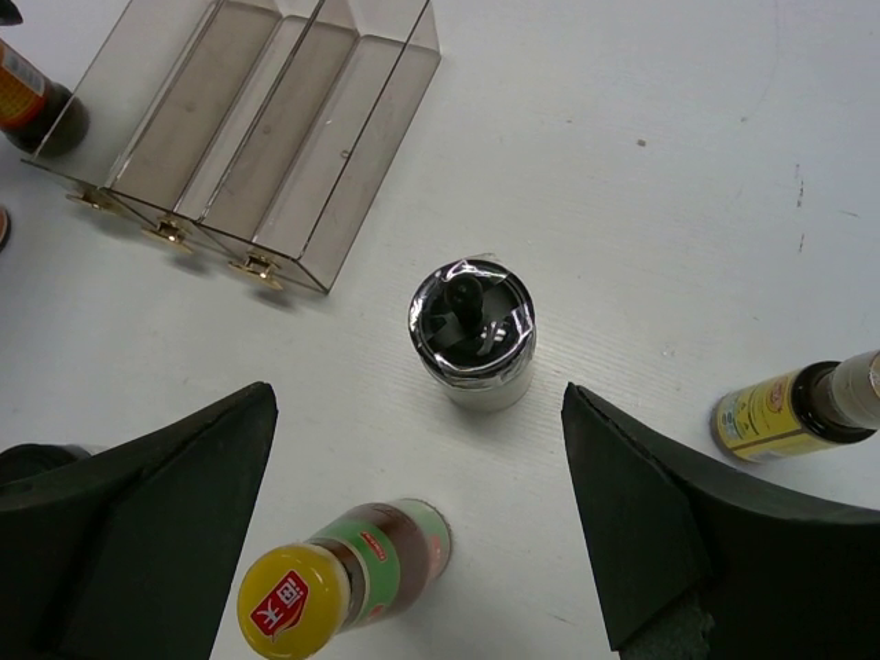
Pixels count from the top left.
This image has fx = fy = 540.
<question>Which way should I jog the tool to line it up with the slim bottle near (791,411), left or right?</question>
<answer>right</answer>
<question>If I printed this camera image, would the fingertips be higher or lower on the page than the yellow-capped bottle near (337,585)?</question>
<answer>higher</answer>
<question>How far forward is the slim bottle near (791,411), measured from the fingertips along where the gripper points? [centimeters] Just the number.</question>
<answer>4.5</answer>
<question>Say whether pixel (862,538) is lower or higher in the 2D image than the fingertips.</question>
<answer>lower</answer>
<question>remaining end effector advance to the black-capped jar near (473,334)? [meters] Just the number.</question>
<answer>0.081</answer>
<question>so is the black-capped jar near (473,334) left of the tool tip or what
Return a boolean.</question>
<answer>false</answer>
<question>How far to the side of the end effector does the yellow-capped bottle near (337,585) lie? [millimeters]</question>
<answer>left by 26</answer>
